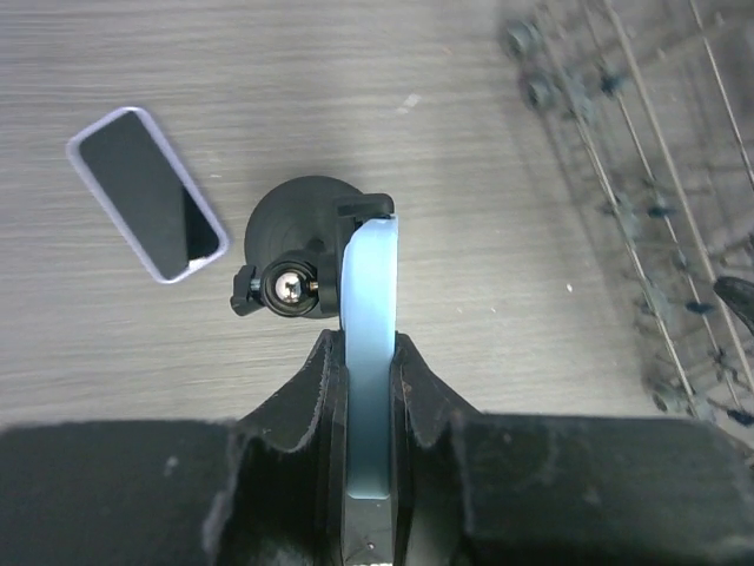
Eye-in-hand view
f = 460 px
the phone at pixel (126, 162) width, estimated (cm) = 8.2
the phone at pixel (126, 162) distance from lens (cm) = 40.8
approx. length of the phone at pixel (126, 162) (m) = 0.153
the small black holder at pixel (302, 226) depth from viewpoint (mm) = 378
